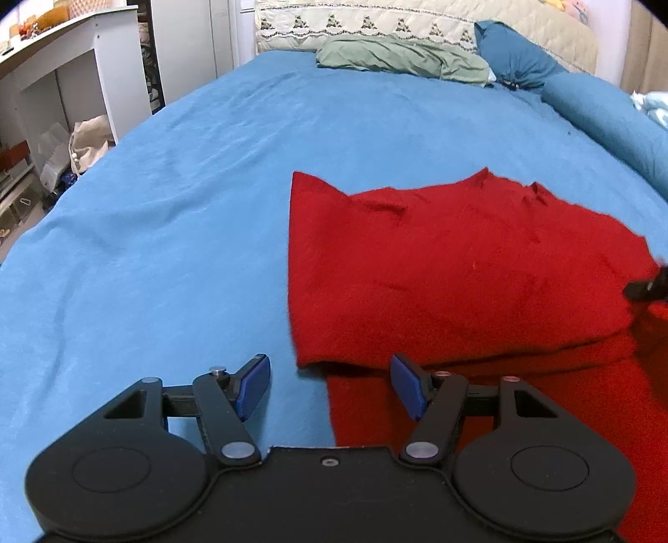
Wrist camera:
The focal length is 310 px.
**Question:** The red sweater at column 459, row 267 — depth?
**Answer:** Around 0.209 m.

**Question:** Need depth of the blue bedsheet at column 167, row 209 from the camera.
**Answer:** Roughly 0.246 m from the viewpoint.

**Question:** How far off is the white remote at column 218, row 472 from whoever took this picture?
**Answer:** This image doesn't seem to have a white remote in it.

